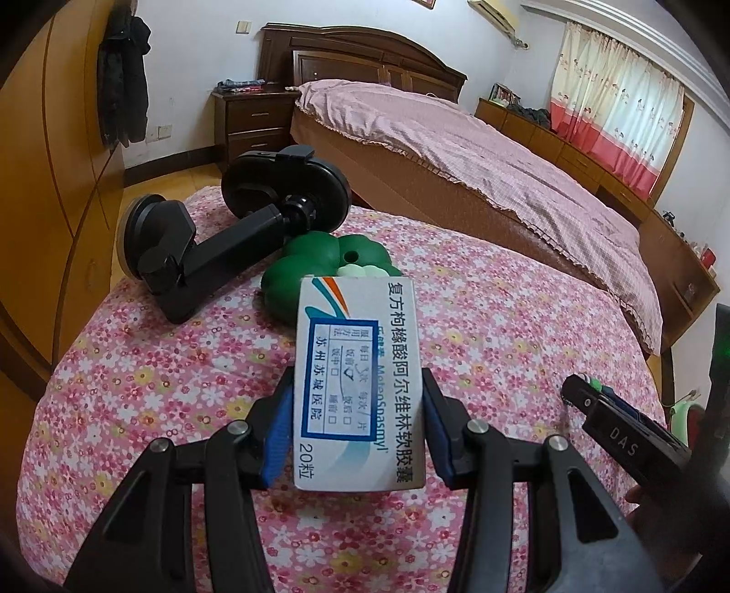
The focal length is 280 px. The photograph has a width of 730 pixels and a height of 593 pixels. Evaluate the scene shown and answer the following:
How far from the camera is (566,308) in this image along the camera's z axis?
0.242 metres

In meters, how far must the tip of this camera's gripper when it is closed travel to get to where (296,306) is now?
0.053

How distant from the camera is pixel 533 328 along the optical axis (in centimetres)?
20.7

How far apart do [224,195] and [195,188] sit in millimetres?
1439

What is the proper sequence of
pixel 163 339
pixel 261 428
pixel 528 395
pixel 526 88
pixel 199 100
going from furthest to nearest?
pixel 526 88 → pixel 199 100 → pixel 528 395 → pixel 163 339 → pixel 261 428

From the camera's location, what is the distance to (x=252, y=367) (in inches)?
5.47

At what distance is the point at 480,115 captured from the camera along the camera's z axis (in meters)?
2.576

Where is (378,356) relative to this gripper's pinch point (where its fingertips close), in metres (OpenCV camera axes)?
(0.007, -0.014, -0.026)

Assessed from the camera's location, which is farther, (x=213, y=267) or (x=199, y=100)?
(x=199, y=100)

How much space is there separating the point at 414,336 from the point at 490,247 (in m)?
0.215

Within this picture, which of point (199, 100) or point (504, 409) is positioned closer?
point (504, 409)

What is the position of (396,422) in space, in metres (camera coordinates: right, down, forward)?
(0.013, 0.043, 0.094)

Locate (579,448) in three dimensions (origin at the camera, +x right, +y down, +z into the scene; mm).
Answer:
(155, 104, 133)

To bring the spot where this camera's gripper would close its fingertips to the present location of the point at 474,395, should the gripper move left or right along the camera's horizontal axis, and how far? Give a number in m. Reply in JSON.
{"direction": "right", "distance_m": 0.068}

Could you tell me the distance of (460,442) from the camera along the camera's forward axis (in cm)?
7.2

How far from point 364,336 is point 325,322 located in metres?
0.016

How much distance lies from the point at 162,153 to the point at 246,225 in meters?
1.811

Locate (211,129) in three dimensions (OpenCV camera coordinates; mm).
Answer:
(-948, -1086, 1339)

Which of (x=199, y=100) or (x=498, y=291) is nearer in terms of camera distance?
(x=498, y=291)

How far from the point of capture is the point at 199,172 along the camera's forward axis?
140.4 centimetres

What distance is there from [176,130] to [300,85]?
810mm

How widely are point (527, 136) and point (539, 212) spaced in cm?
254.7

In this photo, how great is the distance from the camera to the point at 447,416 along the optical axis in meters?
0.084

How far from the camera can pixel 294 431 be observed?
0.299 ft

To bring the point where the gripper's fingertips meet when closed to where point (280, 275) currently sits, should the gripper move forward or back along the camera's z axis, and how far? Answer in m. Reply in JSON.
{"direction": "forward", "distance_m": 0.028}

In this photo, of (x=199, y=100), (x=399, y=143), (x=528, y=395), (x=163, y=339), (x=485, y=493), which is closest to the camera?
(x=485, y=493)

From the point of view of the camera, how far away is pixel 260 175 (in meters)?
0.186
